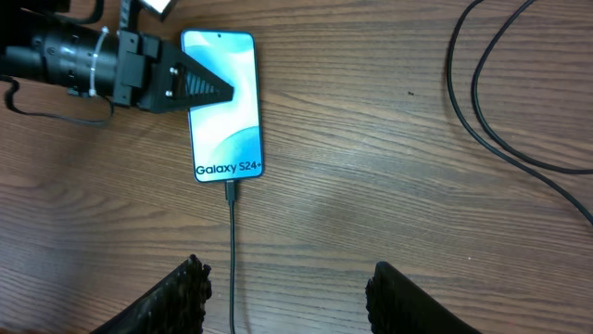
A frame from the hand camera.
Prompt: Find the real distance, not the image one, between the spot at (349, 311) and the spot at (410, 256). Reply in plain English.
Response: That's roughly 8.8 cm.

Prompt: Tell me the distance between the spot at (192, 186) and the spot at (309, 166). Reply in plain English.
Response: roughly 14.2 cm

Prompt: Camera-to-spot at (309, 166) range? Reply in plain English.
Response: Around 33.9 cm.

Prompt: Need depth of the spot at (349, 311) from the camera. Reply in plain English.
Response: Estimated at 32.4 cm.

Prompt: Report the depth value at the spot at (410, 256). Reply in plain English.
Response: I'd estimate 31.8 cm.

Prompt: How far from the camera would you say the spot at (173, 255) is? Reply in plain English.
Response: Depth: 35.7 cm.

